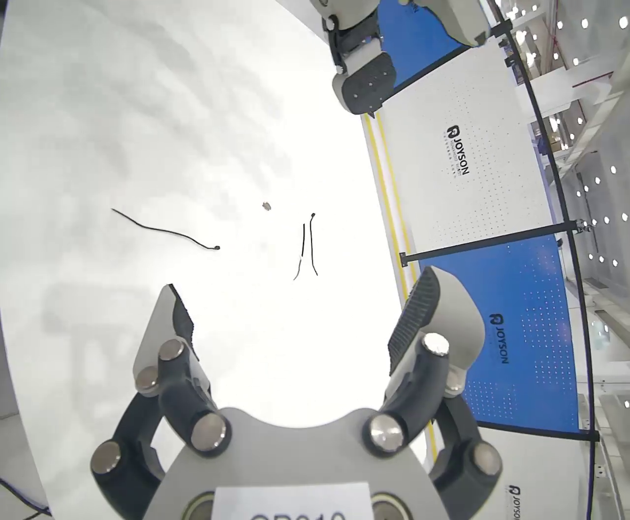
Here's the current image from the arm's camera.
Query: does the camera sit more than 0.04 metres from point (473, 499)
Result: yes
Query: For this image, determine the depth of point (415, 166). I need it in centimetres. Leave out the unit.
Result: 188.4
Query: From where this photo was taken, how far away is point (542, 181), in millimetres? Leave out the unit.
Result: 1368
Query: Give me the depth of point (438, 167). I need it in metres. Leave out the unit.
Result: 1.765
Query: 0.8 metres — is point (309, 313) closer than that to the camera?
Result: yes
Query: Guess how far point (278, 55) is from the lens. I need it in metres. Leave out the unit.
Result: 0.385
